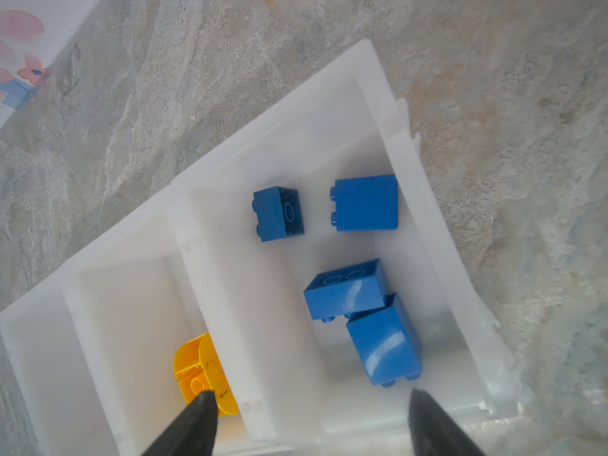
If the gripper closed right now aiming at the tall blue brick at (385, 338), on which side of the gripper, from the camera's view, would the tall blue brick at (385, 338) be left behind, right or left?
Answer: right
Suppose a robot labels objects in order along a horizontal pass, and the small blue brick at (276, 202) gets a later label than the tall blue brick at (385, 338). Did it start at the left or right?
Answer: right
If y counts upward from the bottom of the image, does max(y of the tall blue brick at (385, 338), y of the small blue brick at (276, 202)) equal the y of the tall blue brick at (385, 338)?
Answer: no
